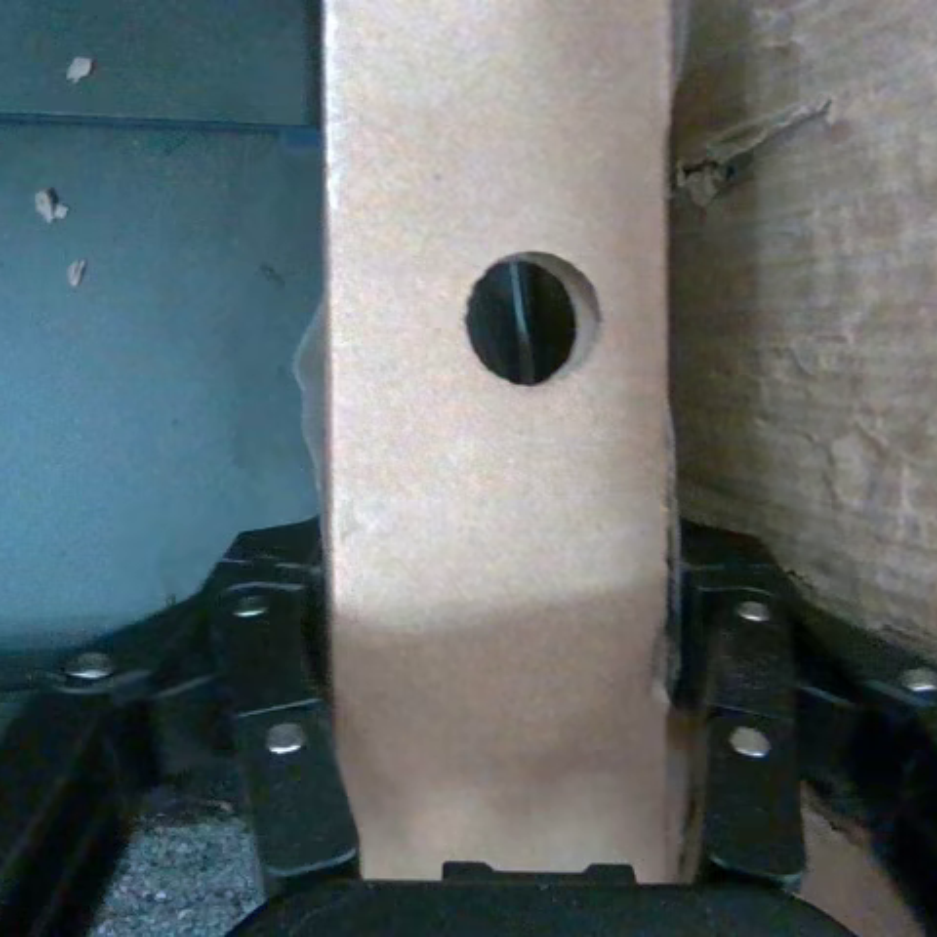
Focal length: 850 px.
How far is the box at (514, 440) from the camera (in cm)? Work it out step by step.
True span ≈ 4.9 cm
Endpoints: (329, 444), (673, 437)
Apparent span = √((673 - 329)² + (444 - 437)²) = 344 px
Distance = focal length · true span / apparent span = 850 · 4.9 / 344 = 12.1 cm
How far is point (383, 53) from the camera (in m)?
0.11
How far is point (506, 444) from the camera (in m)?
0.12
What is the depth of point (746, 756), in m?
0.09
